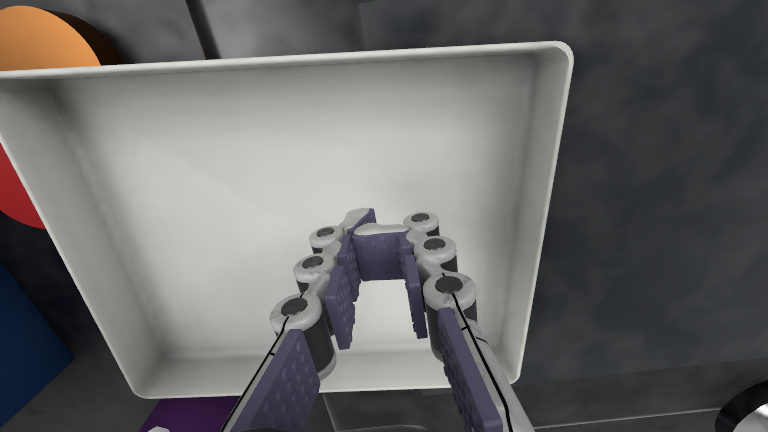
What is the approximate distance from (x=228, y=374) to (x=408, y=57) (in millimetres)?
258

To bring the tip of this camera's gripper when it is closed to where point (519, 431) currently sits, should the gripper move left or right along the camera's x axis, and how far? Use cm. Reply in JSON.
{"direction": "right", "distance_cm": 2.9}

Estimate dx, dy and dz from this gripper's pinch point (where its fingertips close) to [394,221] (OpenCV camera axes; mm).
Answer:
(11, -8, 70)

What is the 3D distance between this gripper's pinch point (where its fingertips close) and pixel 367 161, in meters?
0.070

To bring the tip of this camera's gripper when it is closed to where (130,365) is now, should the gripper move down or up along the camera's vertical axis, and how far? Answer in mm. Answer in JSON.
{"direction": "down", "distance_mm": 95}

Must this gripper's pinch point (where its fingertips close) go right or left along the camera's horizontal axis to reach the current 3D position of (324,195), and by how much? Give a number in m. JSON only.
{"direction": "left", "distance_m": 0.035}

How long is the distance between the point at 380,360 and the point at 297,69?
0.215 metres

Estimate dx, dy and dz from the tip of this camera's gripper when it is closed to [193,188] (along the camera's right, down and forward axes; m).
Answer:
(-0.120, -0.029, 0.060)

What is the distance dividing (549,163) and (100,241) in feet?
0.913

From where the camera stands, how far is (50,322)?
0.302 meters

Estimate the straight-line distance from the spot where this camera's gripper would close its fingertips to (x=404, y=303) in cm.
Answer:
11.5

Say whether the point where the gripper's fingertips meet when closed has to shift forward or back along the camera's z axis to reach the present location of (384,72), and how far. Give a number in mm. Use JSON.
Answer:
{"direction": "forward", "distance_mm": 32}

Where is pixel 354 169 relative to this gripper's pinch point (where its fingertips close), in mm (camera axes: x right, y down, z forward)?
(-15, -41, 55)

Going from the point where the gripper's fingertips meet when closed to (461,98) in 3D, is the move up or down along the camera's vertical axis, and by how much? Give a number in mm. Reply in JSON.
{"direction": "up", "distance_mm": 80}

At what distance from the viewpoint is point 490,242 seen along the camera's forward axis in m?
0.226

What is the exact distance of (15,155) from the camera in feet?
0.539

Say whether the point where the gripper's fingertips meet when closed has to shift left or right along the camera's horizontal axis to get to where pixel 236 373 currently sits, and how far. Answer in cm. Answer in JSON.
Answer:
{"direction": "left", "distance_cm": 11.1}

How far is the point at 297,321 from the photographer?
0.088m

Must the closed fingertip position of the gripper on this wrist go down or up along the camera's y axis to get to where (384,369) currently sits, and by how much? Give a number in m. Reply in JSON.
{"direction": "down", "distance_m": 0.106}

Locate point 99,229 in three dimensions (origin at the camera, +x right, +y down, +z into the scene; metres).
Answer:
(-0.186, 0.009, 0.210)
